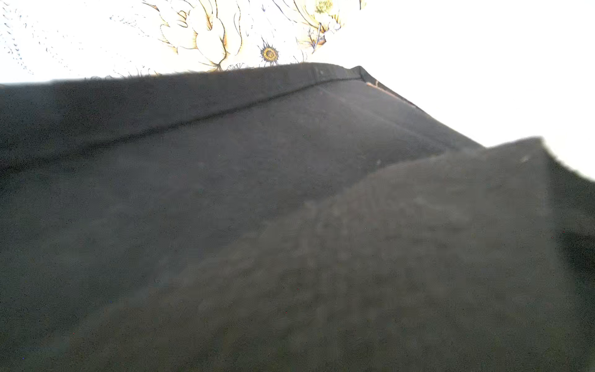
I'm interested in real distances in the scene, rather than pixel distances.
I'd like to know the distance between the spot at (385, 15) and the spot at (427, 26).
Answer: ~8.8 cm
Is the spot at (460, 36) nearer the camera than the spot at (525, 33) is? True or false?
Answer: false
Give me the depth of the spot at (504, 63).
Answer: ~20.5 cm
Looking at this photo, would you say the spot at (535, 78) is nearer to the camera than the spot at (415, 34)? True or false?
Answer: true
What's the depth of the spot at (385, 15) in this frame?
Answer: ~32.9 cm
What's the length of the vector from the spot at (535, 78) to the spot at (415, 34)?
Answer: ~15.2 cm
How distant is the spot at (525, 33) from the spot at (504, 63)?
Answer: ~2.5 cm
